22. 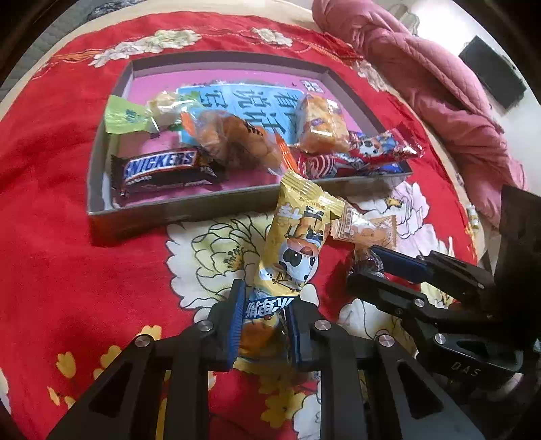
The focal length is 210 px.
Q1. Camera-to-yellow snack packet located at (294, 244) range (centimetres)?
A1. ~10.2 cm

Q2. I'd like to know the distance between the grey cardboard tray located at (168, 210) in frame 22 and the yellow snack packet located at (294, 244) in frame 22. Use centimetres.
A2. ~7.4 cm

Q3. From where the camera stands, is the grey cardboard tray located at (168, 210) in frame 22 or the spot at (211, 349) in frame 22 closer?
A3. the spot at (211, 349) in frame 22

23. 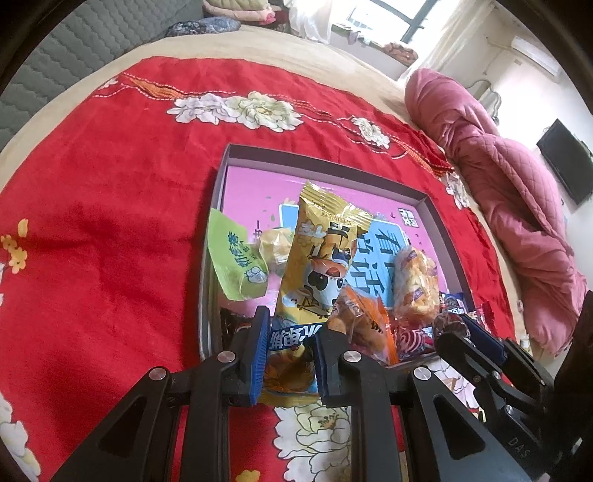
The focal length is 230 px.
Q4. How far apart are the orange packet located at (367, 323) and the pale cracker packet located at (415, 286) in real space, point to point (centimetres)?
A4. ~8.9 cm

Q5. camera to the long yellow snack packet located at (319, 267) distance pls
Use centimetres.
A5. ~10.0 cm

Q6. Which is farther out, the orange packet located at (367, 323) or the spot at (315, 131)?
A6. the spot at (315, 131)

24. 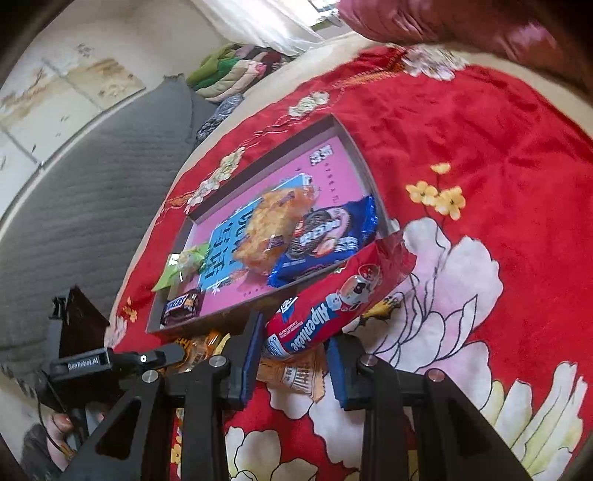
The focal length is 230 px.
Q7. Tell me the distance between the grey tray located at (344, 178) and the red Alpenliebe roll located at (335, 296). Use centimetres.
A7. ~15.3 cm

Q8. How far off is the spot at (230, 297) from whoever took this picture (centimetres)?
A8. ~21.6 cm

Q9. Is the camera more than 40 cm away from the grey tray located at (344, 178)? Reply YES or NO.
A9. NO

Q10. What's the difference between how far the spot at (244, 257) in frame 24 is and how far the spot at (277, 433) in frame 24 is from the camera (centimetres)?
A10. ~7.1 cm

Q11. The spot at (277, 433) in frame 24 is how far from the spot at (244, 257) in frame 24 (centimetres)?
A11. ~13.8 cm

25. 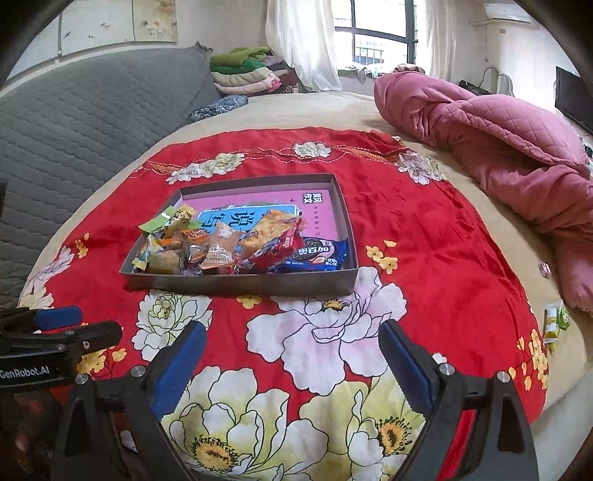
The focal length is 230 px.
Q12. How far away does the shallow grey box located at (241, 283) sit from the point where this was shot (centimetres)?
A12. ~23.1 cm

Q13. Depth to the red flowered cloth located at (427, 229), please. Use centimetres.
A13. ~30.1 cm

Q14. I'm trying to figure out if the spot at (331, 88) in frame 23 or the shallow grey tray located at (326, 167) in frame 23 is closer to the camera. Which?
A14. the shallow grey tray located at (326, 167) in frame 23

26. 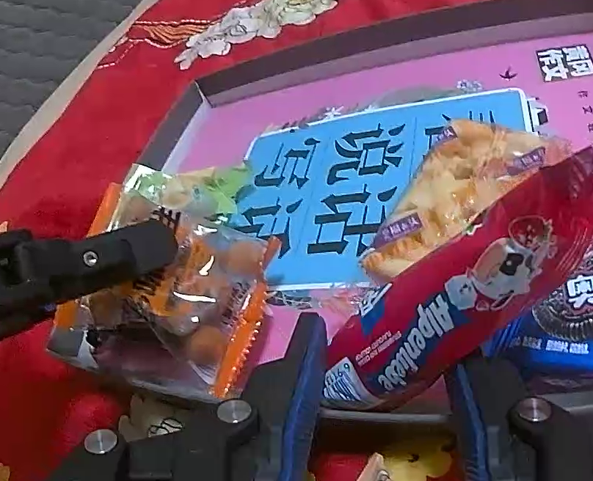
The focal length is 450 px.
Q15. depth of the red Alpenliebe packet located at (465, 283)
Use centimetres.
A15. ~8.4 cm

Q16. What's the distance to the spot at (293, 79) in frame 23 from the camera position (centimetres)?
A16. ~41.5 cm

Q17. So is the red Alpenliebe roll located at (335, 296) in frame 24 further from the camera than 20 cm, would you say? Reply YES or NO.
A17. NO

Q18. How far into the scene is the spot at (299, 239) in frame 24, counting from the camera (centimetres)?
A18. ~16.4 cm

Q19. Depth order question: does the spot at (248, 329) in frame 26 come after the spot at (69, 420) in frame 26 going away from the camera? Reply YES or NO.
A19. NO

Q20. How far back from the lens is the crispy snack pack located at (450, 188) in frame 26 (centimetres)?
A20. ~15.1 cm

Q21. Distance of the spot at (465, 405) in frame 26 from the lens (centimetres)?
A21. ~8.2 cm

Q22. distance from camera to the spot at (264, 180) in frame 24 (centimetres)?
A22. ~31.2 cm

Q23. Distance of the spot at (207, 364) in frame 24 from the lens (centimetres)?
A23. ~7.5 cm

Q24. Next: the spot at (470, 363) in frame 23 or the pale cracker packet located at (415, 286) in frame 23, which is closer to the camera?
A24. the spot at (470, 363) in frame 23

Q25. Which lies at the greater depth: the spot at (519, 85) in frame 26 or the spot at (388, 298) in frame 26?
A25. the spot at (519, 85) in frame 26

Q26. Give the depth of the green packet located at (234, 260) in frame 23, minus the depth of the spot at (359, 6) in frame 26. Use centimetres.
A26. -17.1 cm

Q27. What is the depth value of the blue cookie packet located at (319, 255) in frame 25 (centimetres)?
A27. ~24.2 cm

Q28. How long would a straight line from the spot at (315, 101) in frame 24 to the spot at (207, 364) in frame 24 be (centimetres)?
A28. ~46.1 cm

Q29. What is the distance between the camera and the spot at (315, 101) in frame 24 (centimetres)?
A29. ~36.8 cm

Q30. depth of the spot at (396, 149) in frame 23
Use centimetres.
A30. ~39.9 cm

